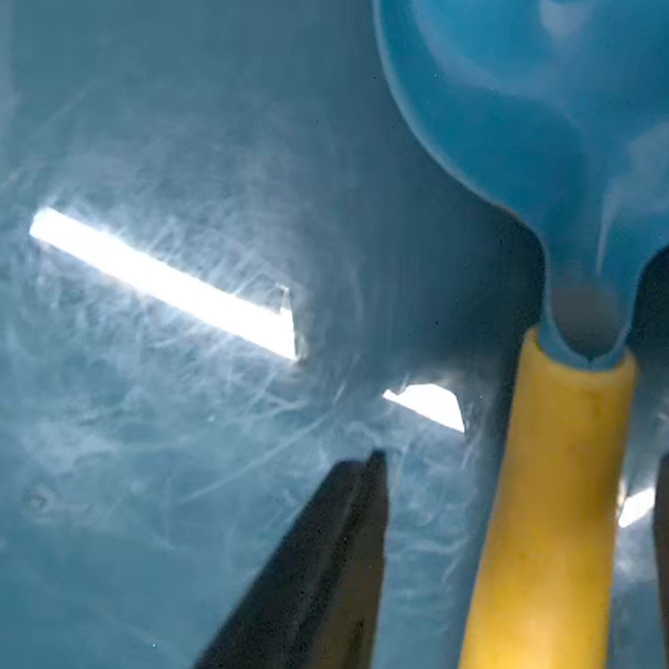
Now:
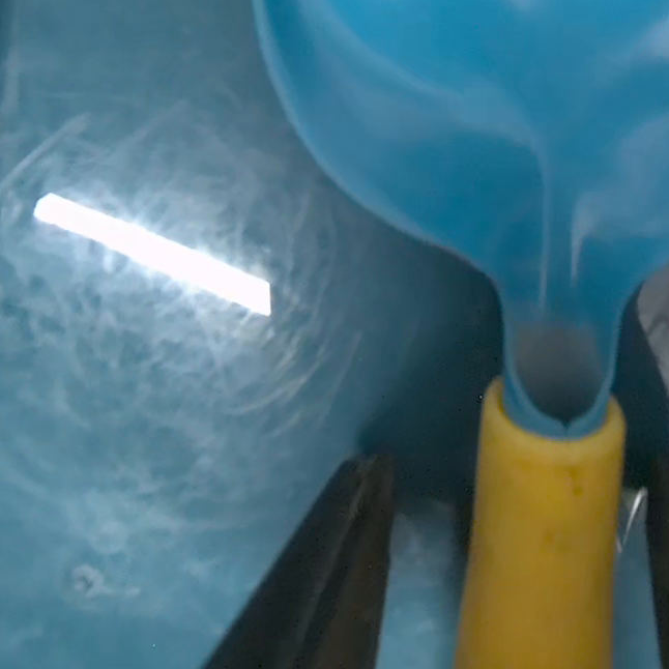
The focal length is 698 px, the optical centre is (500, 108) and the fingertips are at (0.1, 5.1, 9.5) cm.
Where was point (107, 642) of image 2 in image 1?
[61, 552]
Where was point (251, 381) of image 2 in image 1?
[172, 318]
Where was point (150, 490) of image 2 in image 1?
[91, 417]
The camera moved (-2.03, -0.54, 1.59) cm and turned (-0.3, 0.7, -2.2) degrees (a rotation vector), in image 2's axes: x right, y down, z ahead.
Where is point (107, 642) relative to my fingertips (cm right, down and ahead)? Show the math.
Match in image 1: (61, 552)
Lens distortion: small
With the camera's turn undone = (61, 552) rotated by (0.3, -0.7, 2.2) degrees = (34, 533)
Shift in y = 533 - 642 = -109 px
Pixels from centre = 533 - 108 = 425 px
Depth = (focal length * move down - pixels from centre * move ahead) / shift = (698 * (-0.54) - 425 * 1.59) / (-109) = (-376.92 - 675.75) / (-109) = -1052.67 / (-109) = 9.7 cm
Right of the camera ≈ -5.5 cm
Down from the camera ≈ 7.0 cm
Offset = (right, down, depth) - fingertips = (-5.5, 7.0, 9.7) - (0.1, 5.1, 9.5) = (-5.6, 1.9, 0.2) cm
If I closed now, would that point be between the fingertips? no
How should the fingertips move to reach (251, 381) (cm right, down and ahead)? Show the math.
Match in image 1: (172, 318)
Lens distortion: small
With the camera's turn undone = (172, 318) rotated by (0.3, -0.7, 2.2) degrees = (154, 302)
Shift in x = 154 - 251 = -97 px
Pixels from centre = 154 - 500 = -346 px
Depth = (focal length * move right - pixels from centre * move ahead) / shift = (698 * (-2.03) - (-346) * 1.59) / (-97) = (-1416.94 - (-550.14)) / (-97) = -866.8 / (-97) = 8.9 cm
Right of the camera ≈ -3.2 cm
Down from the camera ≈ 3.3 cm
Offset = (right, down, depth) - fingertips = (-3.2, 3.3, 8.9) - (0.1, 5.1, 9.5) = (-3.3, -1.8, -0.6) cm
If I closed now, would that point be between the fingertips? no
